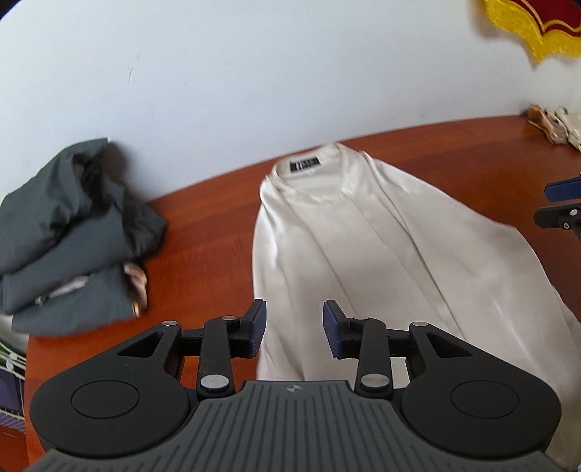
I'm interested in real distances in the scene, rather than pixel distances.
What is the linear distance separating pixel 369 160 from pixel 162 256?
34.7 cm

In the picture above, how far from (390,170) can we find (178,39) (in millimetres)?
403

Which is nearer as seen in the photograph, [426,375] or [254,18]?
[426,375]

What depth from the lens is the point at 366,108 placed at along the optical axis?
1.686 feet

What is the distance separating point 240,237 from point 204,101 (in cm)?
26.1

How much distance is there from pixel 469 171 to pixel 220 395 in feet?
1.564

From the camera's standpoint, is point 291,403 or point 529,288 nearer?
point 291,403

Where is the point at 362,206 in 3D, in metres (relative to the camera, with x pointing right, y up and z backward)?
(0.088, 0.048, -0.362)

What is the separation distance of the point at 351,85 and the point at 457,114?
1.028ft

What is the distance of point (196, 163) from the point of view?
0.513m

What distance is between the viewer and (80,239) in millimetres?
313

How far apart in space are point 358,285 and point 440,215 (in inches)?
6.19

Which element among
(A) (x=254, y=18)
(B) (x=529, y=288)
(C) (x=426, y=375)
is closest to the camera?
(C) (x=426, y=375)

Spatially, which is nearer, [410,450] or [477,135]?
[410,450]

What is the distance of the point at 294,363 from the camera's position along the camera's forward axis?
0.246m

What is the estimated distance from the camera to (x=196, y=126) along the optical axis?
1.488 feet

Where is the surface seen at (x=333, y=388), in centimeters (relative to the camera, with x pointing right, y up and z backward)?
(0.9, -3.6, -6.0)

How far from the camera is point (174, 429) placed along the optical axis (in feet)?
0.140

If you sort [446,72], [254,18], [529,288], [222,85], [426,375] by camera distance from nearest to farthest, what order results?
[426,375]
[529,288]
[254,18]
[222,85]
[446,72]

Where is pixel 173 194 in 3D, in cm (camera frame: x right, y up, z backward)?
(-22.6, 8.4, -45.6)

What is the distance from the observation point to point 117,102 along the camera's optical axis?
0.359 meters

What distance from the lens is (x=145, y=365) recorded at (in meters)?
0.063

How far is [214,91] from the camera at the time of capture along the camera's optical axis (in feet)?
1.352
